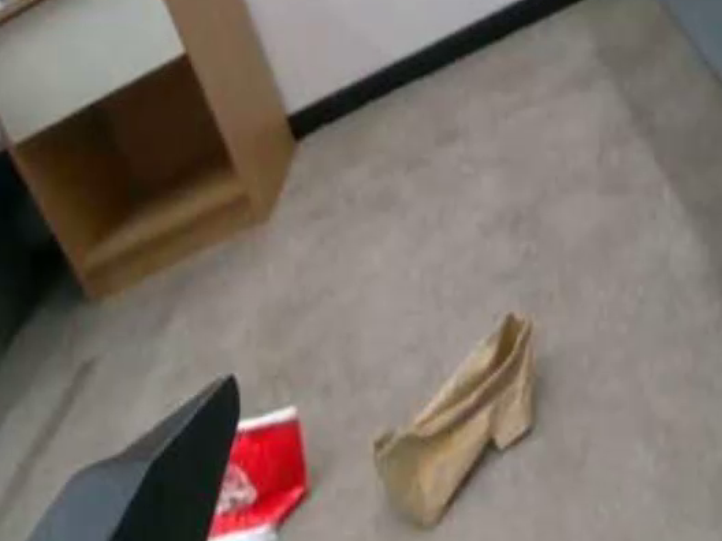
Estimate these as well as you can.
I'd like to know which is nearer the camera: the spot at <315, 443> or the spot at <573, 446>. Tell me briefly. The spot at <573, 446> is nearer.
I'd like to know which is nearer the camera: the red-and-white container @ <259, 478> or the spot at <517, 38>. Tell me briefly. The red-and-white container @ <259, 478> is nearer.
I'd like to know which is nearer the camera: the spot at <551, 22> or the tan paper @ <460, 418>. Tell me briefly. The tan paper @ <460, 418> is nearer.
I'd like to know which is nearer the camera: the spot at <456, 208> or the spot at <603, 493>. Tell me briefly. The spot at <603, 493> is nearer.
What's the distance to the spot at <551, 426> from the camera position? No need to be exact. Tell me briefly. Somewhere near 61 cm.
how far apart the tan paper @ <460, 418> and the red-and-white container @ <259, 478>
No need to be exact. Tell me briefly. They're about 22 cm apart.
